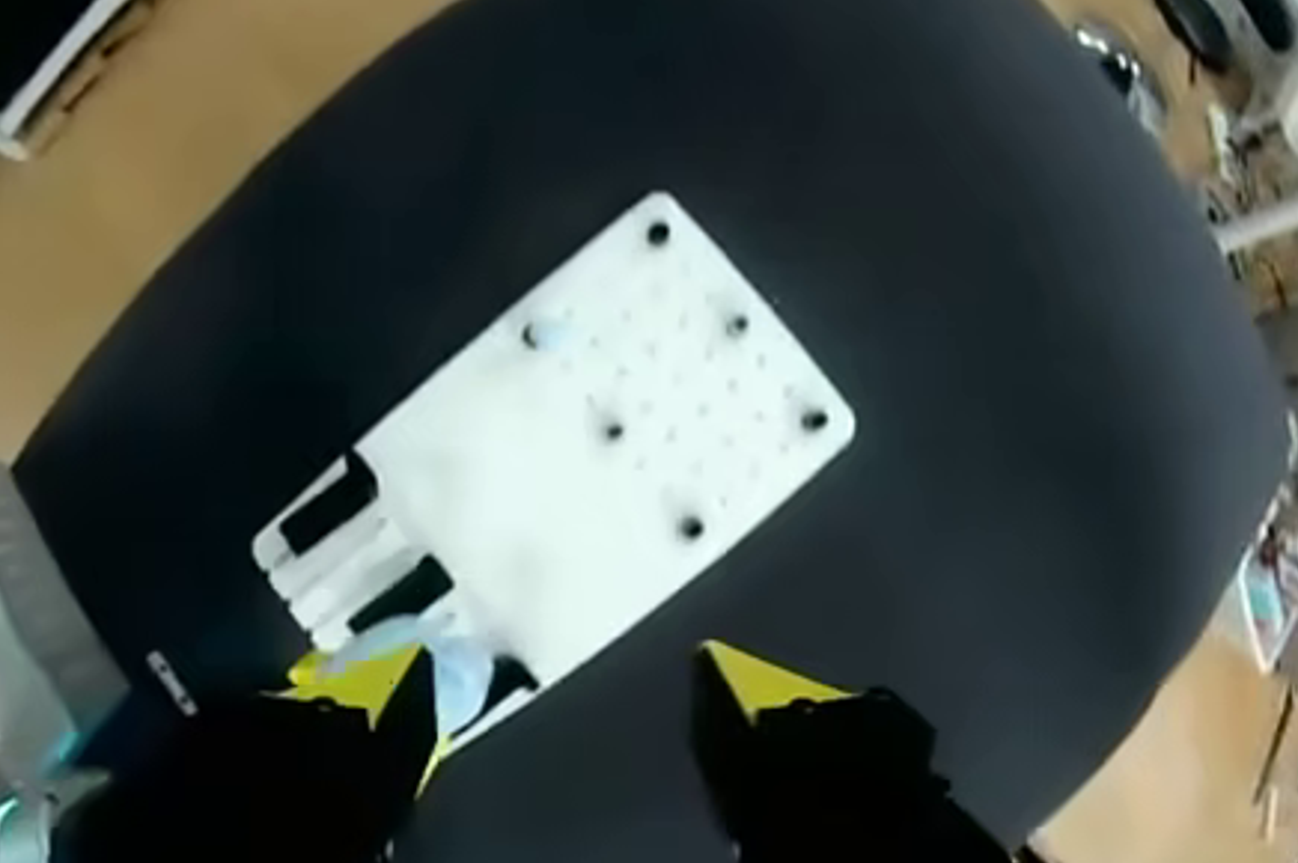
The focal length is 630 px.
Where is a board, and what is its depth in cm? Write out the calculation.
Position in the image: (570, 447)
Edge pixels: (446, 362), (656, 605)
Span in pixels = √((656 − 446)² + (605 − 362)²) = 321 px
True span ≈ 16.3 cm
Depth = focal length × true span ÷ span in pixels = 630 × 16.3 ÷ 321 = 32.0 cm
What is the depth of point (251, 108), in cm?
115.9
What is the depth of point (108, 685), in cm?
30.7
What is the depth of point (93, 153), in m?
1.19
